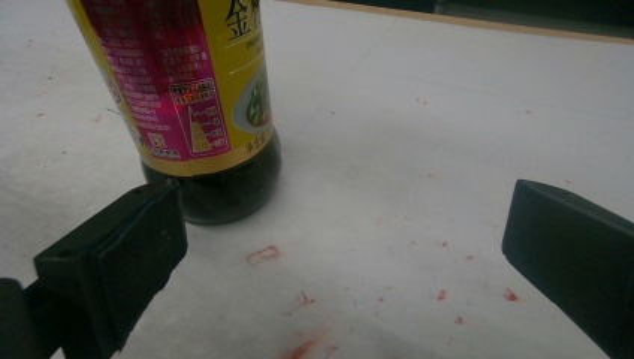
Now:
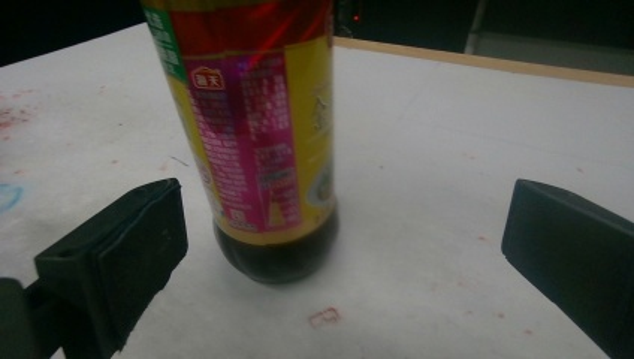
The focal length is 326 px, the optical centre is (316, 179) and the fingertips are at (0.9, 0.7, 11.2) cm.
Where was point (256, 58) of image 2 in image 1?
out of view
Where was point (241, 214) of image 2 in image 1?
[160, 138]
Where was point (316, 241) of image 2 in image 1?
[253, 176]
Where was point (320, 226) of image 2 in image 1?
[255, 157]
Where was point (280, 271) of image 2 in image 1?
[214, 209]
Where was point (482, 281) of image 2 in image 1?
[428, 215]
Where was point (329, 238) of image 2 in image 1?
[269, 175]
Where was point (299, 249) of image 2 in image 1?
[235, 184]
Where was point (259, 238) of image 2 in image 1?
[185, 168]
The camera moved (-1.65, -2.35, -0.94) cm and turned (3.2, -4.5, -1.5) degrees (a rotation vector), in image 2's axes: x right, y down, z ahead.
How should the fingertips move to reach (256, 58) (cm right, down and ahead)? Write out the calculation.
In image 1: out of view, so can't triangulate
Depth by eye ≈ 9.2 cm
Right of the camera = (x - centre x) * depth / focal length = (256 - 316) * 9.2 / 326 = -1.7 cm
Down from the camera = (y - centre y) * depth / focal length = (58 - 179) * 9.2 / 326 = -3.4 cm
From the fingertips = (right, down, depth) - fingertips = (-1.7, -3.4, 9.2) - (0.9, 0.7, 11.2) = (-2.6, -4.1, -2.0) cm
Between the fingers? no
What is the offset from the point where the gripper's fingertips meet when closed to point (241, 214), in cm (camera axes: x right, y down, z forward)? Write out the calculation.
In image 1: (160, 138)
Lens distortion: small
Without the rotation = (160, 138) rotated by (-3.2, 4.5, 1.5) degrees = (192, 154)
Shift in y = 154 - 214 = -60 px
Pixels from centre = 154 - 179 = -25 px
Depth = (focal length * move down - pixels from centre * move ahead) / shift = (326 * (-2.35) - (-25) * (-0.94)) / (-60) = (-766.1 - 23.5) / (-60) = -789.6 / (-60) = 13.2 cm
Right of the camera = (x - centre x) * depth / focal length = (241 - 316) * 13.2 / 326 = -3.0 cm
Down from the camera = (y - centre y) * depth / focal length = (214 - 179) * 13.2 / 326 = 1.4 cm
From the fingertips = (right, down, depth) - fingertips = (-3.0, 1.4, 13.2) - (0.9, 0.7, 11.2) = (-3.9, 0.7, 2.0) cm
Between the fingers? no
